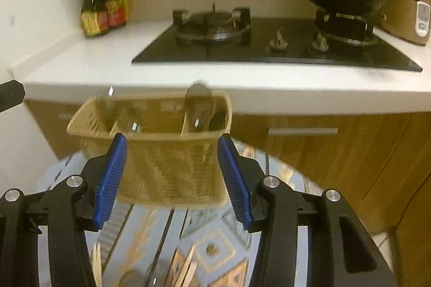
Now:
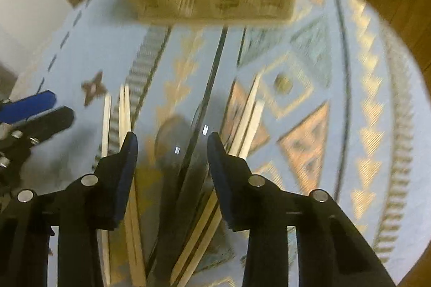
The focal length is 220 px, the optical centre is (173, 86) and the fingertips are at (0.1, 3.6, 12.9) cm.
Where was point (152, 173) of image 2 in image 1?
out of view
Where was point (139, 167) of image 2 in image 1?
out of view
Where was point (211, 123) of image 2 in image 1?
[158, 276]
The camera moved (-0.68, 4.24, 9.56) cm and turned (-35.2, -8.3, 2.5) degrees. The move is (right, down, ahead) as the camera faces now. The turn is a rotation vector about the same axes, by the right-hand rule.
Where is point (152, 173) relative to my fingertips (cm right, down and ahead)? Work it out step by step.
Match in image 1: out of view, so can't triangulate
Estimated depth ≈ 17.0 cm
Right of the camera ≈ -1.8 cm
Down from the camera ≈ 7.1 cm
From the fingertips = (right, down, depth) - fingertips = (-1.8, 7.1, 17.0) - (0.1, 3.6, 12.9) = (-1.9, 3.5, 4.1) cm
Is that point where the fingertips would close? no
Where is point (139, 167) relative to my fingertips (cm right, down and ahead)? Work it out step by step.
Match in image 1: out of view, so can't triangulate
Estimated depth ≈ 17.6 cm
Right of the camera ≈ -2.9 cm
Down from the camera ≈ 6.9 cm
From the fingertips = (right, down, depth) - fingertips = (-2.9, 6.9, 17.6) - (0.1, 3.6, 12.9) = (-3.0, 3.3, 4.7) cm
Is that point where the fingertips would close? no
